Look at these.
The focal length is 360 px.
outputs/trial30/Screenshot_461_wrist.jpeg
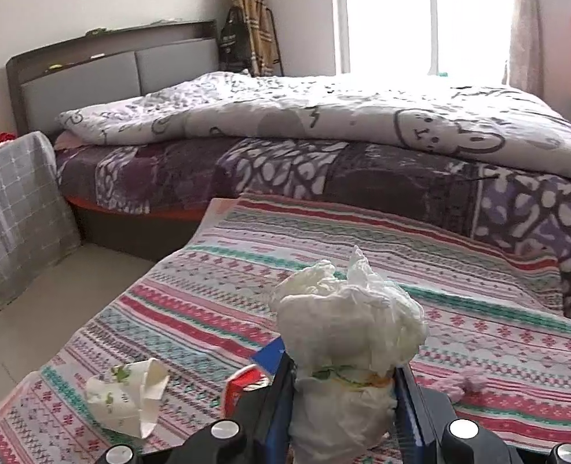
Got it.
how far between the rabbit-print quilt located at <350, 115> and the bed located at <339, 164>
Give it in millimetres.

131

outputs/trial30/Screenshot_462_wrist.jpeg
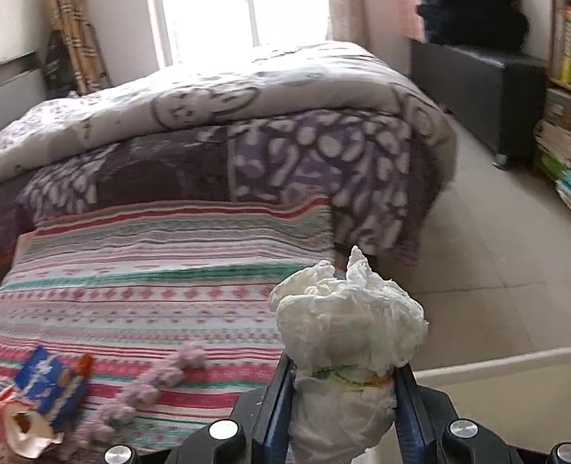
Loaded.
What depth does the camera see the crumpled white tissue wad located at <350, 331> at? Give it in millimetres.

92

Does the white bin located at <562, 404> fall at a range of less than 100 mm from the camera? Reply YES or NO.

NO.

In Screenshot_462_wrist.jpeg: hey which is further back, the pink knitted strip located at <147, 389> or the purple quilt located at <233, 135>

purple quilt

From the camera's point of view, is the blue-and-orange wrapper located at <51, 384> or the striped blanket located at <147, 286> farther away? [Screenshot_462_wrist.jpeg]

striped blanket

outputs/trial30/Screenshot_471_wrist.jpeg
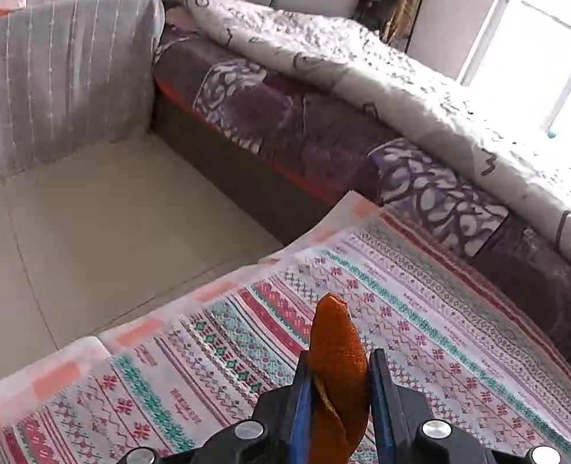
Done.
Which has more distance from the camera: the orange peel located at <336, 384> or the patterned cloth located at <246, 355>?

patterned cloth

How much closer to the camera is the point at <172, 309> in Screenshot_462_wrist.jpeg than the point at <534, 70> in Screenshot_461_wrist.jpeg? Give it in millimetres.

1376

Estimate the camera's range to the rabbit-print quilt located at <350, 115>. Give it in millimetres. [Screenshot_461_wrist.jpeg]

700

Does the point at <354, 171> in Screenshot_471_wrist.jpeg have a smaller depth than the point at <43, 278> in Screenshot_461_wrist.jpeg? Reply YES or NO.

YES.

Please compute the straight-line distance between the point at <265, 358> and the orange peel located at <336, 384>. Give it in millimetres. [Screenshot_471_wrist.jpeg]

277

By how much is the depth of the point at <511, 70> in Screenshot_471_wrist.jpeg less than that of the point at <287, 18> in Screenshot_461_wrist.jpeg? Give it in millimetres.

540

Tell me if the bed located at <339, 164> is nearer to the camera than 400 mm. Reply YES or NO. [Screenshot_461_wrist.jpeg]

NO.

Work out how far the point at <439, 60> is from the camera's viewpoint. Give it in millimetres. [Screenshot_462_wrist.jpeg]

1524

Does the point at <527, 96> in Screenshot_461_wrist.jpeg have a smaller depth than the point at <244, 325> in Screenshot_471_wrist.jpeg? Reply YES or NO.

NO.

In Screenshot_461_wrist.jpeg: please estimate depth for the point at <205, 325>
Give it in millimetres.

427

